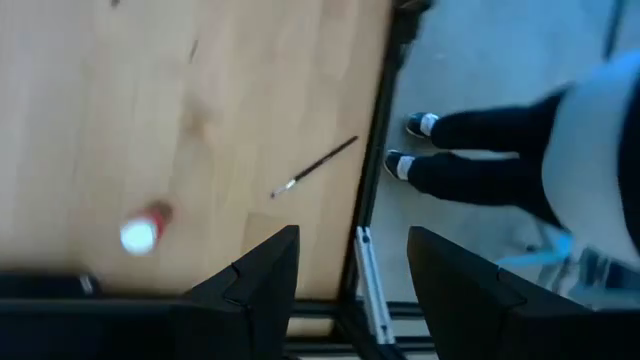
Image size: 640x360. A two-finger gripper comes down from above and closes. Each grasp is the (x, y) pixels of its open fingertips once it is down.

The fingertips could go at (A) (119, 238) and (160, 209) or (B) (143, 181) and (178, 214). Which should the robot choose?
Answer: A

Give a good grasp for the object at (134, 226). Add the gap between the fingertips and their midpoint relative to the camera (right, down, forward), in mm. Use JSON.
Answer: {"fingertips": [[122, 215], [166, 243]], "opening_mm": 47, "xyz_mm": [-170, 44, 308]}

